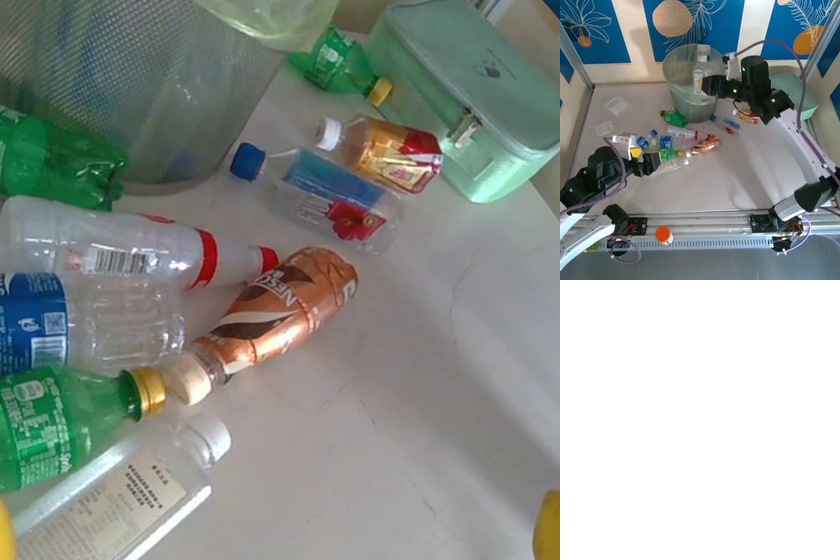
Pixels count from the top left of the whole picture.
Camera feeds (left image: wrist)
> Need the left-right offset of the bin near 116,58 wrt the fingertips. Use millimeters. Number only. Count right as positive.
-96
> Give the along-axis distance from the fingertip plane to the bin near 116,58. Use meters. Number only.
0.327
